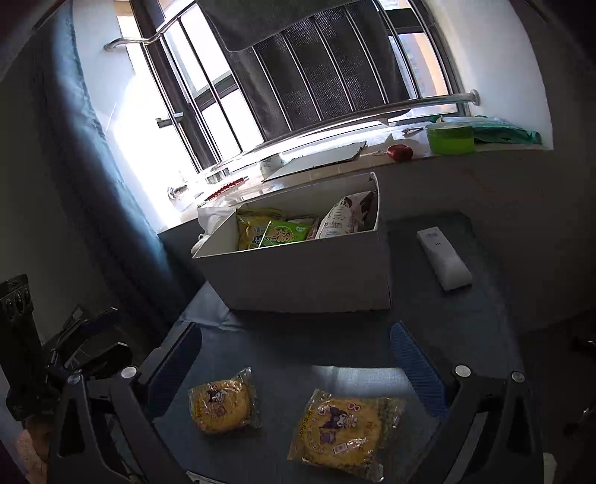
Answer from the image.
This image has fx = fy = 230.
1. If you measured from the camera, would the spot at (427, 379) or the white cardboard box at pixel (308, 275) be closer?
The spot at (427, 379)
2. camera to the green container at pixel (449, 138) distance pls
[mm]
296 mm
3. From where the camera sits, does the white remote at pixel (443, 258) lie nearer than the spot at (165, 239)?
Yes
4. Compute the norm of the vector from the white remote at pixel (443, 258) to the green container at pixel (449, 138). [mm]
226 mm
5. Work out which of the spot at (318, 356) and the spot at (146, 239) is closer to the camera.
The spot at (318, 356)
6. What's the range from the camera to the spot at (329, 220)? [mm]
311 mm
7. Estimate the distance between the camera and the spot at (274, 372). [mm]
258 mm
